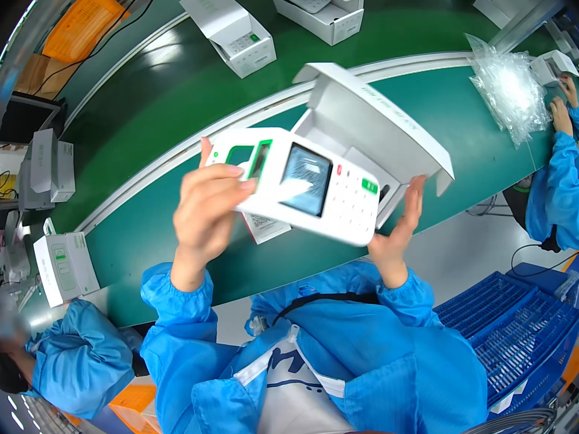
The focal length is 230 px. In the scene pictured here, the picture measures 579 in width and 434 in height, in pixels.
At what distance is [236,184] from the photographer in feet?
0.565

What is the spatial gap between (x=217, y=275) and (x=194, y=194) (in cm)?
27.8

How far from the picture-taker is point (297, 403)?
0.550 feet

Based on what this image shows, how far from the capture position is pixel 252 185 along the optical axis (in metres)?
0.173

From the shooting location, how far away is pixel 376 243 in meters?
0.316

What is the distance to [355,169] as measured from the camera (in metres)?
0.213

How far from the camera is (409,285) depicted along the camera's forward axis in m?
0.331

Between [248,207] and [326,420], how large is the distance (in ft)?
0.678

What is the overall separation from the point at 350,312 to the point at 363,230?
0.140 m

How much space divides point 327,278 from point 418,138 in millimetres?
337

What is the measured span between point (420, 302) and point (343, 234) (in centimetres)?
22.8

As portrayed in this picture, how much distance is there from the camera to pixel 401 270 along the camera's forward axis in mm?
336

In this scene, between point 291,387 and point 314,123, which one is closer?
point 291,387

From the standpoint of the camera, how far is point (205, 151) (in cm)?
19.9

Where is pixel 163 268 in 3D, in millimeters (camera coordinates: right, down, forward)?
(-190, 76, 298)

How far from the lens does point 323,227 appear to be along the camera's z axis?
192mm

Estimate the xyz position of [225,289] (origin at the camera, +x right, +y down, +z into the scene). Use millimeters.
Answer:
(-124, 139, 414)

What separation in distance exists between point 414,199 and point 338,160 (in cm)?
11.1

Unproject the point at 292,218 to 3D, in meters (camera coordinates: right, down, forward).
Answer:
(0.002, 0.001, 0.182)
